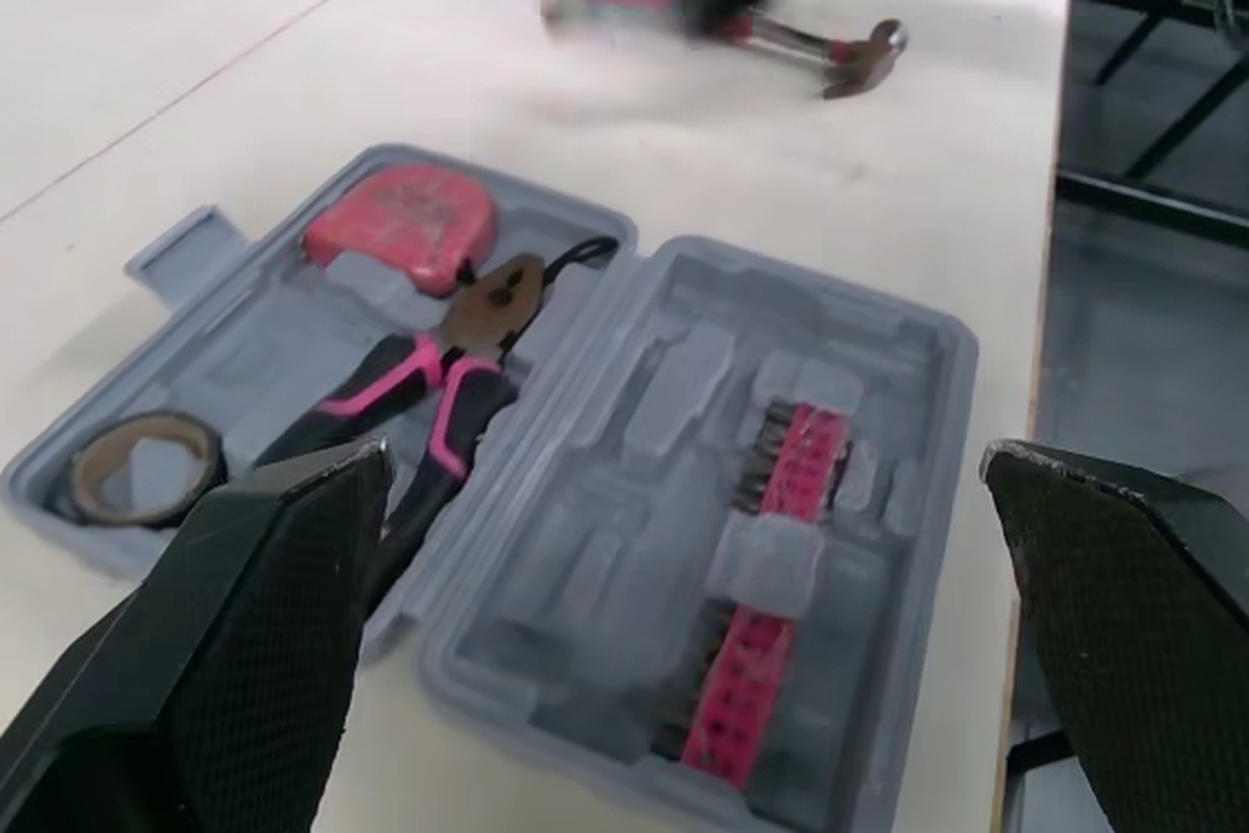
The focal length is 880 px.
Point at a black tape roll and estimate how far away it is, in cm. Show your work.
Pixel: (76, 499)
Opposite edges: (67, 469), (224, 469)
Span in pixels = 224 - 67 = 157 px
Real span: about 4.4 cm
Distance from the camera = focal length * real span / span in pixels = 880 * 4.4 / 157 = 24.7 cm
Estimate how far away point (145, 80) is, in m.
0.406
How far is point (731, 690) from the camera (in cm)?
21.9
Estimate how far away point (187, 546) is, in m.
0.069
